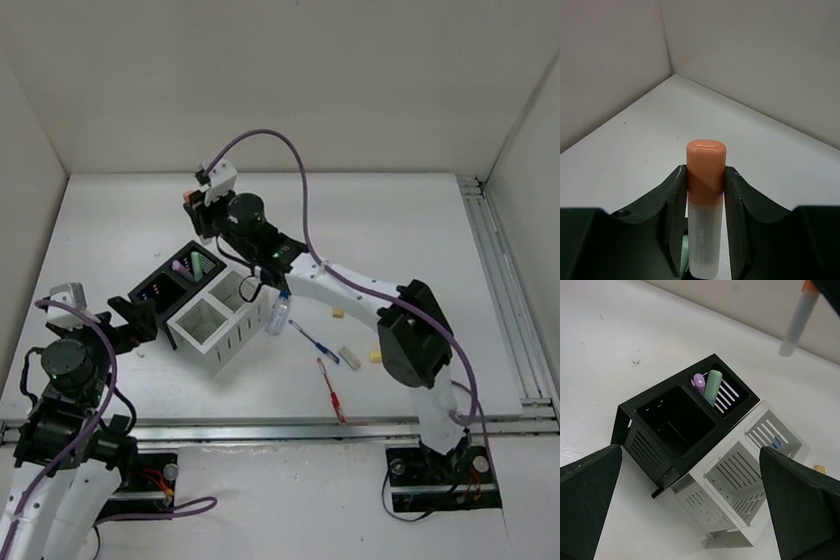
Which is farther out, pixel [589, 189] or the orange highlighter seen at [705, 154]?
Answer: pixel [589, 189]
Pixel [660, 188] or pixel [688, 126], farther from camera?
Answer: pixel [688, 126]
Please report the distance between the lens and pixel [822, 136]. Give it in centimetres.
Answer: 52
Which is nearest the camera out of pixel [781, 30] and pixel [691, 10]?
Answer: pixel [781, 30]
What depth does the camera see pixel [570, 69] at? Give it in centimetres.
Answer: 50
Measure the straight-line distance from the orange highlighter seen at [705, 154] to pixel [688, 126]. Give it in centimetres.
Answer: 45
